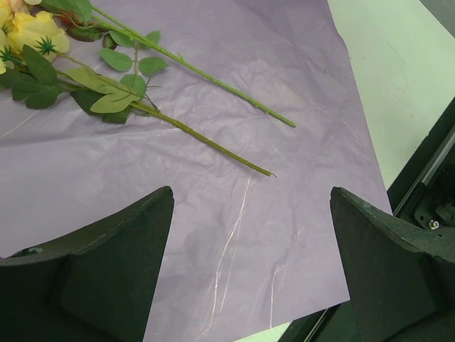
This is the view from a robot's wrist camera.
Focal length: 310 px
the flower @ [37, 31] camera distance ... 33.8 cm
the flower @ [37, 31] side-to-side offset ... left by 23.8 cm
